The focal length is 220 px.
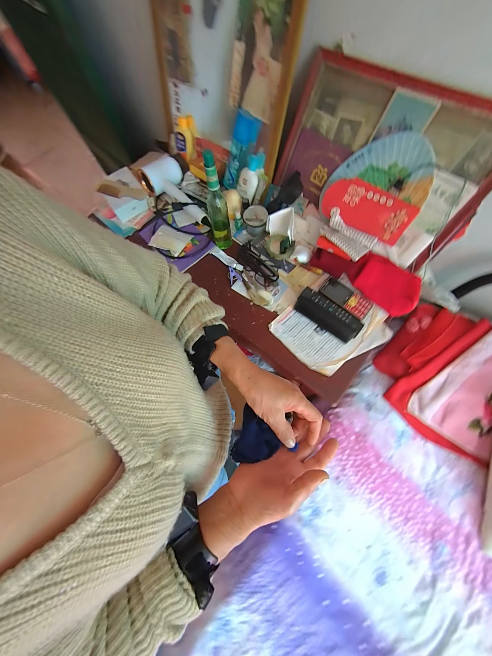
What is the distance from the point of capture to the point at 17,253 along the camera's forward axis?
0.507 ft

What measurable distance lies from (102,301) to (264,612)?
31.69 inches

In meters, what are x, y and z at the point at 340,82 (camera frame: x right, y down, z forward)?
(0.189, -0.492, 0.448)

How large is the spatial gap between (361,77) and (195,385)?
64.1cm

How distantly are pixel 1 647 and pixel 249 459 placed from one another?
22.5 centimetres

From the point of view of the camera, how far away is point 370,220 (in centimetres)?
50.3

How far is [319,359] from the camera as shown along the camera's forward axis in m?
0.508

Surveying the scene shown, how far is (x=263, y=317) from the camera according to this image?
0.549 meters

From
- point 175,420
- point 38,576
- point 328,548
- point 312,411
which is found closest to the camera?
point 38,576

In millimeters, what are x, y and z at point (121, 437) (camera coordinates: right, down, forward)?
(-100, 88, 180)

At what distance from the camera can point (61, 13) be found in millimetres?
613

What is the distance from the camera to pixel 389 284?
0.522 m

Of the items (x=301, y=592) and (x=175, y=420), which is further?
(x=301, y=592)

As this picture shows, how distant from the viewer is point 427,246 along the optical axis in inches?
19.38

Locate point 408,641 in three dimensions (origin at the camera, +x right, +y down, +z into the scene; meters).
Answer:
(0.374, 0.720, 0.514)

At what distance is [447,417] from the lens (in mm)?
619

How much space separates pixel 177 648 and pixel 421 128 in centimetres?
127.0

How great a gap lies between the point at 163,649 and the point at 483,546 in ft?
2.751

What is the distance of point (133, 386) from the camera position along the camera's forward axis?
19.8 cm

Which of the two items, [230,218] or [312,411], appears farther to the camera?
[230,218]

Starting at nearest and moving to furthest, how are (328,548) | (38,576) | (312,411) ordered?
1. (38,576)
2. (312,411)
3. (328,548)

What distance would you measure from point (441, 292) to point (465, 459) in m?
0.473

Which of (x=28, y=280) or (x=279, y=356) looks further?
(x=279, y=356)
